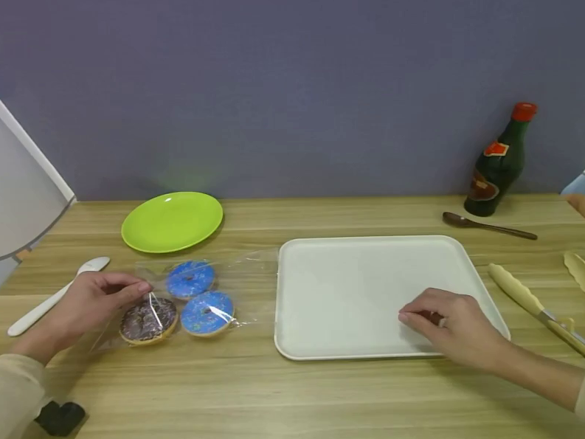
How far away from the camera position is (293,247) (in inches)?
21.74

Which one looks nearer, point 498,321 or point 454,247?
point 498,321

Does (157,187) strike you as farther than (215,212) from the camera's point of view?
Yes

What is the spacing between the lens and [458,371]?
1.308 ft

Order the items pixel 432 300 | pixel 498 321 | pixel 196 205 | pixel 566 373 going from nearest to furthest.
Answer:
1. pixel 566 373
2. pixel 432 300
3. pixel 498 321
4. pixel 196 205

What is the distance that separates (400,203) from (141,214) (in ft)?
1.593

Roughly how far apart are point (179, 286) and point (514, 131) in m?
0.579

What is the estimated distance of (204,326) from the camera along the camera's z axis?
443mm

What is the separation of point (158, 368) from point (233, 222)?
0.285 metres

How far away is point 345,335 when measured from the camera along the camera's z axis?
1.430 feet

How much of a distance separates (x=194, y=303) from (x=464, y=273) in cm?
39.2

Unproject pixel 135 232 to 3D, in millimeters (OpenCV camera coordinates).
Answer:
(-266, 24, 585)

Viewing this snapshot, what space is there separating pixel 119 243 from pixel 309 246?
0.335 m

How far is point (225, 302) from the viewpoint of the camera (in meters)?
0.468

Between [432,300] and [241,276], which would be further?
[241,276]

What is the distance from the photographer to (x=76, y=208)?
2.268 feet

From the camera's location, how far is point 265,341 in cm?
44.4

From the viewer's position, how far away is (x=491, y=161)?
1.777 feet

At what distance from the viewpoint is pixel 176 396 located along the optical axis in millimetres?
404

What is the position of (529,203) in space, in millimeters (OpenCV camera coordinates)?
(479, -35, 642)

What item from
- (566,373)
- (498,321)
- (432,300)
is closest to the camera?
(566,373)

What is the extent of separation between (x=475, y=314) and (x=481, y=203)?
325mm

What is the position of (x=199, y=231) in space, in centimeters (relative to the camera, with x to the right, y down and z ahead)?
(-16.1, 2.3, 59.2)
